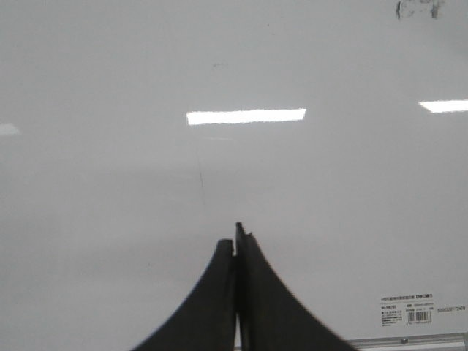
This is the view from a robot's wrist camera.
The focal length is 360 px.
To aim the arm at the printed label at pixel <416, 314>, jog it 0.16 m to the right and 0.17 m down.
The gripper's remaining advance to be level with the whiteboard at pixel <109, 183> is 0.18 m.
Compared with the jaws, the whiteboard at pixel <109, 183> is off to the left.
Ignoring sideways offset, the printed label at pixel <416, 314> is ahead of the fingertips along the gripper's axis by 0.16 m.
